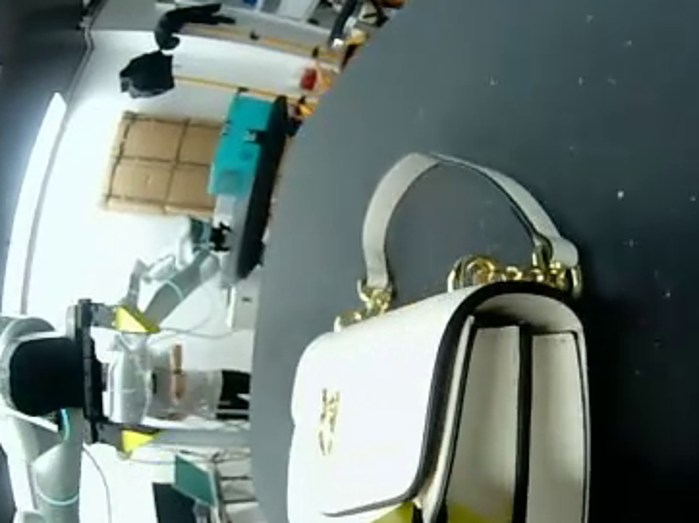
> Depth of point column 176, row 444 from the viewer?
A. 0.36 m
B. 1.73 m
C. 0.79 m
B.
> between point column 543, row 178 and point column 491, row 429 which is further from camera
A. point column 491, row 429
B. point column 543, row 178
B.
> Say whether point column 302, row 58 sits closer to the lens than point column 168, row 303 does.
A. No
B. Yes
A.
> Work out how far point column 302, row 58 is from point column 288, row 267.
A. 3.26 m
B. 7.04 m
A.
